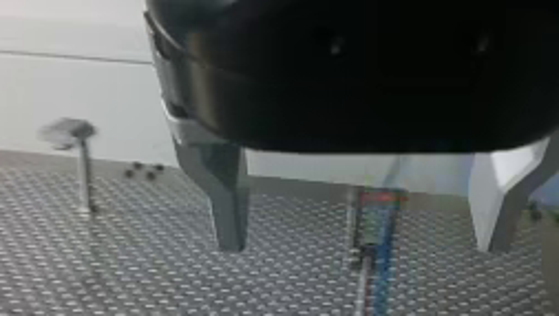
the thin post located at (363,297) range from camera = 19.5 in
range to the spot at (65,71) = 55.7 in
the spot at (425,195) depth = 34.4 in
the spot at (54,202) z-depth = 32.4 in
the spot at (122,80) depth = 55.1 in
